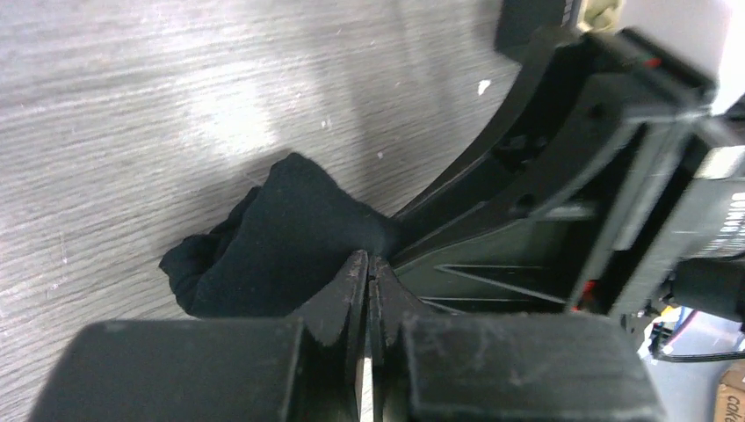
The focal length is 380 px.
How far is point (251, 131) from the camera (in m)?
0.159
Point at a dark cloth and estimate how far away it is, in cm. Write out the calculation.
Location: (247, 270)
Endpoints: (176, 300), (350, 197)
Size in the image = sqrt((350 - 176)^2 + (300 - 197)^2) = 202 px
True size ≈ 7.2 cm
Distance = focal length * true size / size in the image = 380 * 7.2 / 202 = 13.5 cm
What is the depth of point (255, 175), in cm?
16.2
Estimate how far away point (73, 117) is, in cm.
12.7
